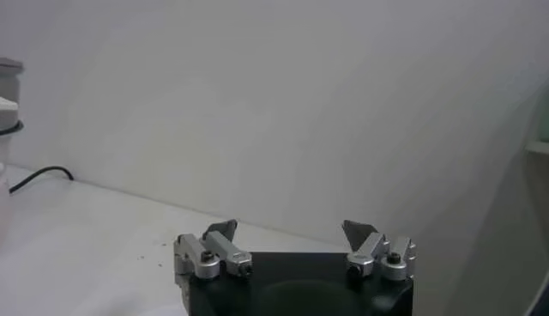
From the camera's viewpoint, the farther of point (x=100, y=284) and point (x=175, y=144) is point (x=175, y=144).
Point (x=474, y=264) lies at a distance from point (x=342, y=133) of about 363 millimeters.
Point (x=374, y=166) has a depth from the camera of 535 millimeters.
Point (x=474, y=264) appears at a camera distance of 548 millimeters.
Judging by eye, point (x=366, y=32) is 500 millimeters from the camera.
Along the camera's viewing axis, point (x=263, y=234) is 536 millimeters out.
